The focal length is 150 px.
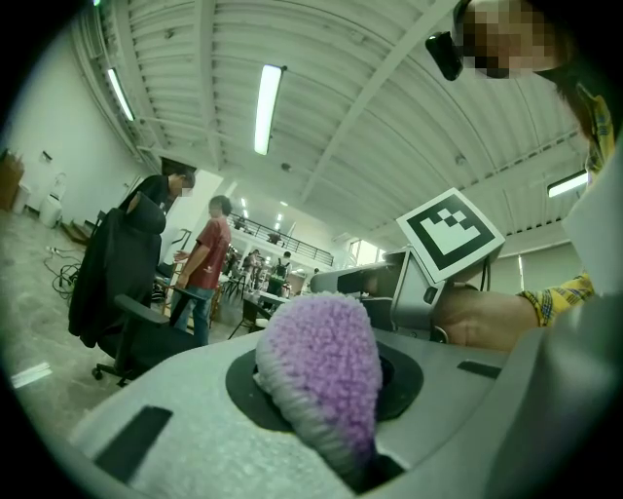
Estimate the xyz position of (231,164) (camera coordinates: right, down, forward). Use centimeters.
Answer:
(-184.7, -185.1, 266.8)

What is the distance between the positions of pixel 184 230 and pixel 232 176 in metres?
1.513

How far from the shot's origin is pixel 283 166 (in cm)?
200.6

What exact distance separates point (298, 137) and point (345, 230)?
227.4cm

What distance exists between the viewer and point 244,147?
2.079m

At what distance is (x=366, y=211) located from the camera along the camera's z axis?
10.094ft

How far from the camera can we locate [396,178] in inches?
80.07

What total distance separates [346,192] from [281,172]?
4.319ft

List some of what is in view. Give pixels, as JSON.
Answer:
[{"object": "fluffy purple cloth", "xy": [321, 356]}]

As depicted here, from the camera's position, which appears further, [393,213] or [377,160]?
[393,213]

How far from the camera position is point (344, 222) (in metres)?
3.545

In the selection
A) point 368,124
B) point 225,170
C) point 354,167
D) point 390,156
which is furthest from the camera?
point 225,170

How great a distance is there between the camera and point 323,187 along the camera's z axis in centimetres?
277.5

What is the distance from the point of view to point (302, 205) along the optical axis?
320.2 cm

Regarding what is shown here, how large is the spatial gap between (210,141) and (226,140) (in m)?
0.293

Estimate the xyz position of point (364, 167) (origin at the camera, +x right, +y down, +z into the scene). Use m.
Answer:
(0.736, -1.274, 2.044)

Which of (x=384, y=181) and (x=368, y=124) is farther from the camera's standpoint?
(x=384, y=181)

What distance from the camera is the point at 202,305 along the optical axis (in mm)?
1122
